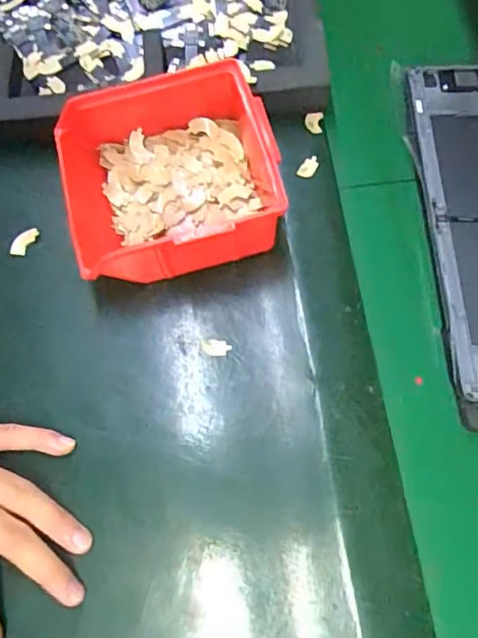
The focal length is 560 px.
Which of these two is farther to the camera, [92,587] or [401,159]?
[401,159]

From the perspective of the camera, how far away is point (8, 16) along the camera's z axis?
17.15 inches

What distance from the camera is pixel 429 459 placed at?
37.5 centimetres

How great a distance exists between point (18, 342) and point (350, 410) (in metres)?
0.226

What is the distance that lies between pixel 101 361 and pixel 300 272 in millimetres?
150

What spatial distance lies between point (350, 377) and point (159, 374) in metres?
0.124

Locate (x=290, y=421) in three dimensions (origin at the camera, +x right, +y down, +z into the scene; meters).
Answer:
(0.032, 0.064, 0.359)

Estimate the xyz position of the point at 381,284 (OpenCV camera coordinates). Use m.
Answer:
(0.099, -0.025, 0.394)

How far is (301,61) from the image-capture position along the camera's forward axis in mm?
404

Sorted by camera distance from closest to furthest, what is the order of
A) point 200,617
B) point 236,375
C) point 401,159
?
point 200,617 → point 236,375 → point 401,159

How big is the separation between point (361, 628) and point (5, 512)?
0.210 m

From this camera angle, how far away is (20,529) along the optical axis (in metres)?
0.322

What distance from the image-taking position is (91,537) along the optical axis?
336 millimetres

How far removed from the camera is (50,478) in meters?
0.348

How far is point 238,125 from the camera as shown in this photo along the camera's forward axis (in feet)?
1.315

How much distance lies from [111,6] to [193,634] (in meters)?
0.449

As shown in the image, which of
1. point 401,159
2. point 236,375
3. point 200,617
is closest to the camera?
point 200,617

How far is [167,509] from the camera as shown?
34.7cm

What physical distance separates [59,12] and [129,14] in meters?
0.058

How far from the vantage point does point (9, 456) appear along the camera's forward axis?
1.138 feet

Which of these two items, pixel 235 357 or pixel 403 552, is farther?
pixel 235 357

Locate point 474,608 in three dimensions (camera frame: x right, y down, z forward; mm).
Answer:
(145, 178, 363)

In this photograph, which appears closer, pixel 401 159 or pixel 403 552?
pixel 403 552
